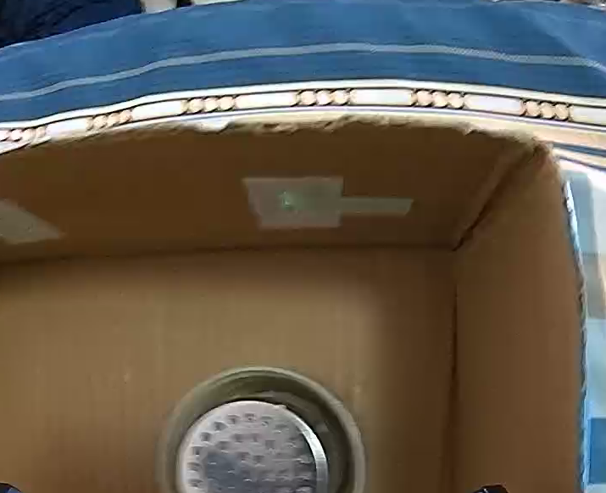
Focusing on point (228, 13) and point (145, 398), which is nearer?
point (145, 398)

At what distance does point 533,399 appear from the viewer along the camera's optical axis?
12.5 centimetres

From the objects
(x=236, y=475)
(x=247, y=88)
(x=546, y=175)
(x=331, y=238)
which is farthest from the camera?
(x=247, y=88)

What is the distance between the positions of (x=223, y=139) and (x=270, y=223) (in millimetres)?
65

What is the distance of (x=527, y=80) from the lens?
0.744 ft

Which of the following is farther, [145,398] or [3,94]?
[3,94]

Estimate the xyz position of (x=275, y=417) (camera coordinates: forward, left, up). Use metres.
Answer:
(0.154, 0.008, -0.052)

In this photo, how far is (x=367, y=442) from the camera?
20.3 cm

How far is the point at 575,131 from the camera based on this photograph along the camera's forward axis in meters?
0.220

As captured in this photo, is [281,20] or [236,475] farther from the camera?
[281,20]

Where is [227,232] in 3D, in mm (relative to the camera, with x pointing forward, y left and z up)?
(203, 29, 6)

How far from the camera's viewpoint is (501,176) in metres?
0.141

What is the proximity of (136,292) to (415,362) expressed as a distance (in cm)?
12.6

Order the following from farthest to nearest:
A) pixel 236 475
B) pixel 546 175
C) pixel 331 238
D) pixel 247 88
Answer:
pixel 247 88 > pixel 331 238 > pixel 236 475 > pixel 546 175

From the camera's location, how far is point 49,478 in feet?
0.689

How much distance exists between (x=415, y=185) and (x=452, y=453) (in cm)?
11.5

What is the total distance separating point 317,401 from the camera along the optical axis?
16.2 cm

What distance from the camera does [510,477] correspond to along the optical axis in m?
0.135

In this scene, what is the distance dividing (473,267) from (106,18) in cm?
61.0

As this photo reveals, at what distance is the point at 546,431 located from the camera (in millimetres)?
114

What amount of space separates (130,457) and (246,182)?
138 millimetres

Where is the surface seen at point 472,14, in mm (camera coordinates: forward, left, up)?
(240, -88, 121)

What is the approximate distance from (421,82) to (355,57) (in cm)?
3.3
